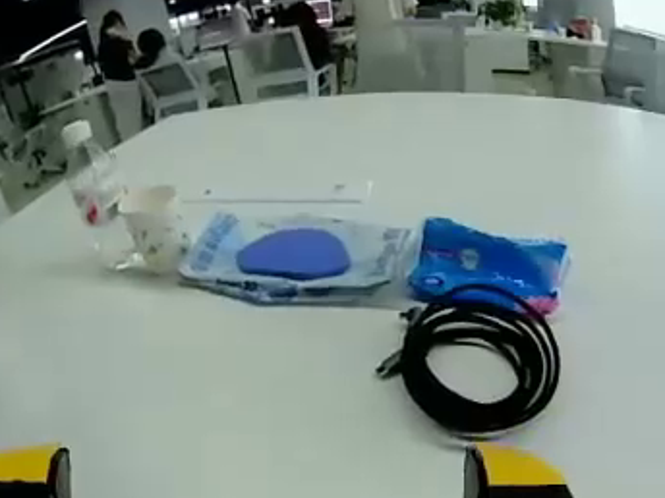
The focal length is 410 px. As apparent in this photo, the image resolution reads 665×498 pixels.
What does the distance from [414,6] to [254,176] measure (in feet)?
8.106

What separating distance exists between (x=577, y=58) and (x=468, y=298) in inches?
129.84

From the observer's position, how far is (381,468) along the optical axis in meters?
0.212

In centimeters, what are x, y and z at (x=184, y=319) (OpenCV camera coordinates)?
(-13.1, 6.3, 34.5)

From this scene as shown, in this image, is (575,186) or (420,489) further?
(575,186)

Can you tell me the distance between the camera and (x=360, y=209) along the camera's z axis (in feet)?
1.563

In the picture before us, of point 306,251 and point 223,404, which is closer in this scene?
point 223,404

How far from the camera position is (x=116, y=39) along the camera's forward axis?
9.642ft

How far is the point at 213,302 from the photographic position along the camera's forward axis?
14.23 inches

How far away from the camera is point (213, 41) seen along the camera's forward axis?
3.277 metres

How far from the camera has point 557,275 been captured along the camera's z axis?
1.006ft

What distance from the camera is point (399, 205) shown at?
47.4 centimetres

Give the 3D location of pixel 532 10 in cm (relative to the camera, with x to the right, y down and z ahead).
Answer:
(296.7, -331.3, 453.8)

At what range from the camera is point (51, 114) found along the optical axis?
3939mm

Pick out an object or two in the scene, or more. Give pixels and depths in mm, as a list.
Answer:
- white power strip (287,193): 541 mm

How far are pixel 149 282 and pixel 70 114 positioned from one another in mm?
4818

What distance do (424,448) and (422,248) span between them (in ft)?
0.592

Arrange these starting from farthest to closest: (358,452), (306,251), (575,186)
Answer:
(575,186), (306,251), (358,452)
